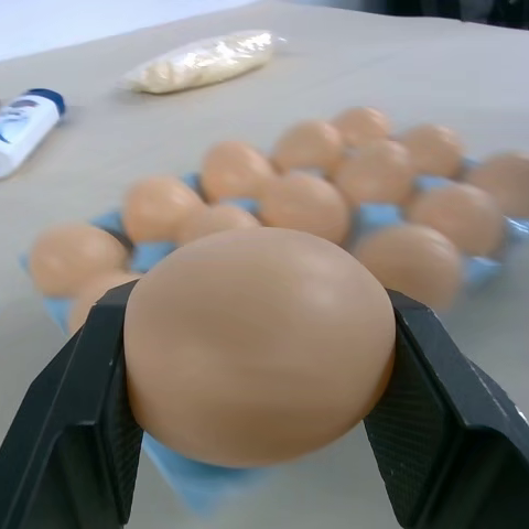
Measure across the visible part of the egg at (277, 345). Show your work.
Physical size ≈ 4.4 cm
Edges: (126, 358), (393, 336)
Apparent size = √((393 − 126)² + (358 − 336)²) = 268 px
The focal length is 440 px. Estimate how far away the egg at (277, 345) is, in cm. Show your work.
Depth = focal length × physical size / apparent size = 440 × 4.4 / 268 = 7.2 cm
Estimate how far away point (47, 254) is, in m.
0.182
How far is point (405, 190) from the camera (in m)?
0.213
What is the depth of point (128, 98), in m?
0.477
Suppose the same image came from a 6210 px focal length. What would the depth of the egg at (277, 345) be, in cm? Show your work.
Depth = focal length × physical size / apparent size = 6210 × 4.4 / 268 = 102.0 cm
